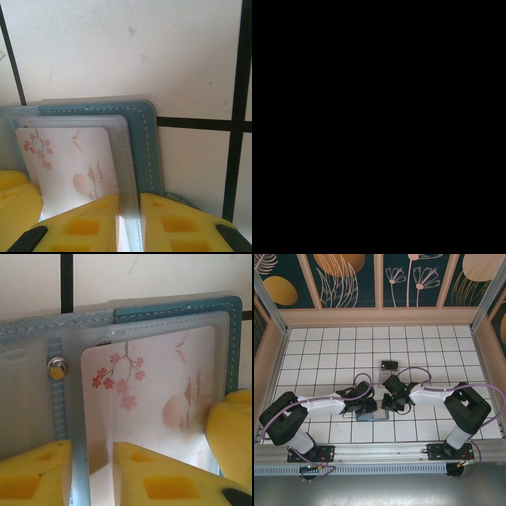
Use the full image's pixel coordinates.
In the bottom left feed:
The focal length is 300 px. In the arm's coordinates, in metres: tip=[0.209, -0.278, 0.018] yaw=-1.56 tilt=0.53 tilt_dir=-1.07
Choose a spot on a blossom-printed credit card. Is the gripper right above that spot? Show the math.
Blossom-printed credit card: at (151, 389)
Spot straight below the gripper: (81, 443)
Offset right in the image ≈ 0.028 m
Offset up in the image ≈ 0.014 m
Image right, in the arm's axes = (cos(yaw), sin(yaw)) = (cos(-1.56), sin(-1.56)) = (0.011, -1.000)
Image up, in the arm's axes = (-sin(yaw), cos(yaw)) = (1.000, 0.011)
Move = offset right × image right + offset up × image up = 0.028 × (0.011, -1.000) + 0.014 × (1.000, 0.011) = (0.014, -0.028) m
Goal = tip + move = (0.209, -0.278) + (0.014, -0.028) = (0.223, -0.306) m
Distance to move = √(0.014² + (-0.028)²) = 0.031 m
Lined up (within 0.02 m)? 0.031 ≥ 0.02, so no
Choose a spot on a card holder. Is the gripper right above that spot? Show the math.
Card holder: at (174, 308)
Spot straight below the gripper: (81, 443)
Offset right in the image ≈ 0.037 m
Offset up in the image ≈ 0.044 m
Image right, in the arm's axes = (cos(yaw), sin(yaw)) = (cos(-1.56), sin(-1.56)) = (0.011, -1.000)
Image up, in the arm's axes = (-sin(yaw), cos(yaw)) = (1.000, 0.011)
Move = offset right × image right + offset up × image up = 0.037 × (0.011, -1.000) + 0.044 × (1.000, 0.011) = (0.044, -0.037) m
Goal = tip + move = (0.209, -0.278) + (0.044, -0.037) = (0.253, -0.315) m
Distance to move = √(0.044² + (-0.037)²) = 0.057 m
Lined up (within 0.02 m)? 0.057 ≥ 0.02, so no
